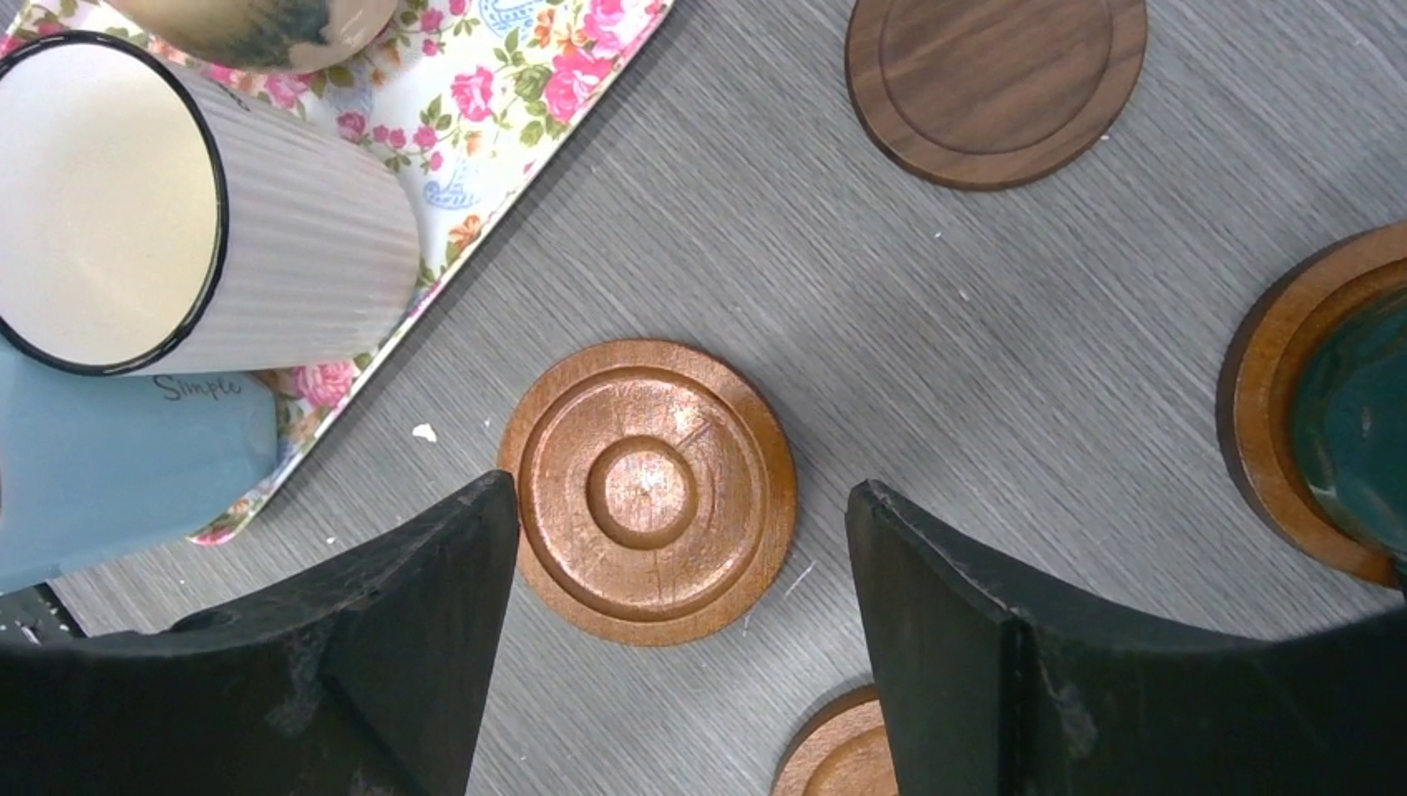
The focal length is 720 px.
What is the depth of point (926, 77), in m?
0.23
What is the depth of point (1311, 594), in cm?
22.0
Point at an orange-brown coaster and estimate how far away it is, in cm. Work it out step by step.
Location: (647, 455)
Edge pixels: (622, 340), (681, 643)
Apparent span = sqrt((681 - 622)**2 + (643 - 340)**2) = 309 px
True span ~ 10.8 cm
Distance = focal length * true span / apparent span = 720 * 10.8 / 309 = 25.2 cm
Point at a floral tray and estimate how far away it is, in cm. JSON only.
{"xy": [481, 75], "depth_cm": 26.1}
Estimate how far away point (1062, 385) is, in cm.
23.1
